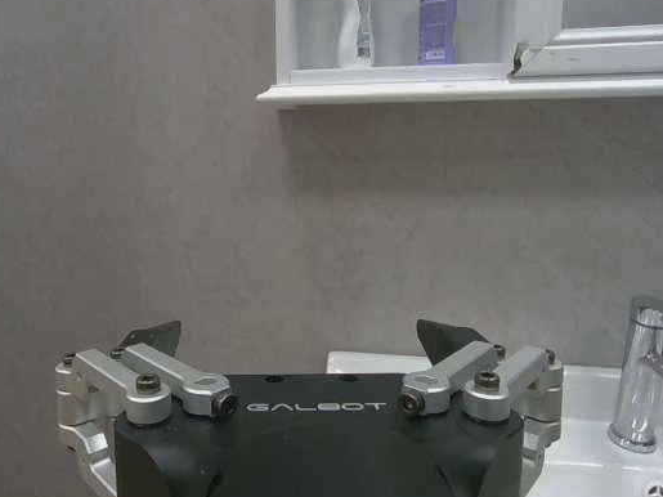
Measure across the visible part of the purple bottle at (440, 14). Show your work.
Real size ~ 4.0 cm
Opposite edges: (420, 14), (455, 15)
Apparent size = sqrt((455 - 420)**2 + (15 - 14)**2) = 35 px
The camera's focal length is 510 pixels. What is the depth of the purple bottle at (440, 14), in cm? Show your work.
Distance from the camera = focal length * real size / apparent size = 510 * 4.0 / 35 = 58.3 cm
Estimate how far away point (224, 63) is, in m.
0.730
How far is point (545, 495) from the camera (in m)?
0.592
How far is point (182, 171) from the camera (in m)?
0.764
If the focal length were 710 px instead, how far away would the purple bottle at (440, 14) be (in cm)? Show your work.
Distance from the camera = focal length * real size / apparent size = 710 * 4.0 / 35 = 81.1 cm
